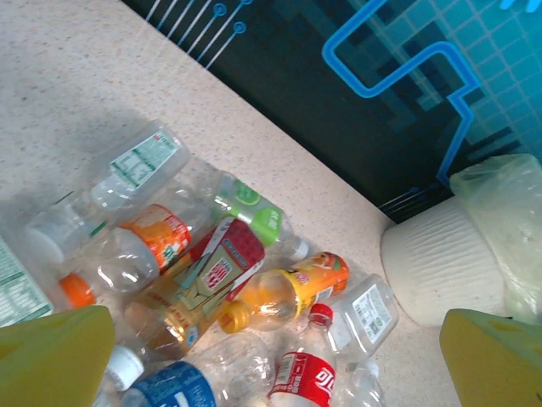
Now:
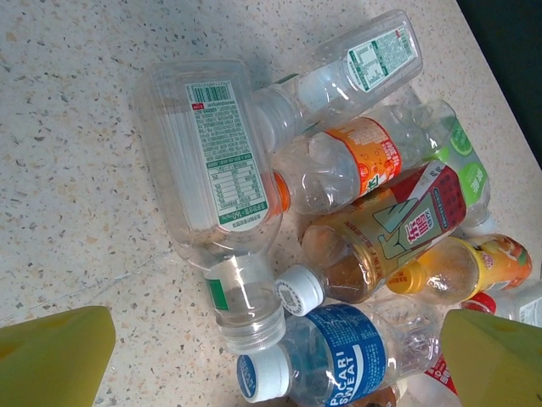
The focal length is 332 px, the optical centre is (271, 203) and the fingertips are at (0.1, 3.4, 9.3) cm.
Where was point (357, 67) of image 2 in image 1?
[123, 172]
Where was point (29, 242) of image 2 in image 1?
out of view
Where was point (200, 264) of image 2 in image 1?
out of view
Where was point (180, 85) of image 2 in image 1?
out of view
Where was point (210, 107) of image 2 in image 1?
out of view
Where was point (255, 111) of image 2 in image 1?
[30, 235]
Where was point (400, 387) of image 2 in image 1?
out of view
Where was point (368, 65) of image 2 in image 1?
[133, 167]
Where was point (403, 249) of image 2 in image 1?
[205, 297]
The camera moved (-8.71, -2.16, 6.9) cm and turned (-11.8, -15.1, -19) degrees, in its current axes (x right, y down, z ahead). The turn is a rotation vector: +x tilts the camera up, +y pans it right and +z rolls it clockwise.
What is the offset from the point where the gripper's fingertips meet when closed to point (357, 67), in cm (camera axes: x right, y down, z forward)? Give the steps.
Same point in image 1: (123, 172)
Lens distortion: small
Without the rotation = (123, 172) rotated by (11.8, 15.1, 19) degrees = (241, 74)
Shift in x = 241 - 357 = -116 px
Pixels from centre = 241 - 271 = -30 px
Depth = (focal length * move right - pixels from centre * move ahead) / shift = (332 * (-8.71) - (-30) * 6.9) / (-116) = (-2891.72 - (-207)) / (-116) = -2684.72 / (-116) = 23.1 cm
Right of the camera = (x - centre x) * depth / focal length = (357 - 271) * 23.1 / 332 = 6.0 cm
Down from the camera = (y - centre y) * depth / focal length = (67 - 203) * 23.1 / 332 = -9.5 cm
Offset = (right, down, depth) - fingertips = (6.0, -9.5, 23.1) - (0.1, 3.4, 9.3) = (5.9, -12.9, 13.8) cm
Would closing now pinch that exact spot? no
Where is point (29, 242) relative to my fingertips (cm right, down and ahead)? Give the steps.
Same point in image 1: out of view, so can't triangulate
Estimated depth ~ 16.6 cm
Right of the camera ~ -12.3 cm
Down from the camera ~ 2.0 cm
Offset = (right, down, depth) - fingertips = (-12.3, 2.0, 16.6) - (0.1, 3.4, 9.3) = (-12.4, -1.4, 7.3) cm
Would closing now pinch that exact spot? no
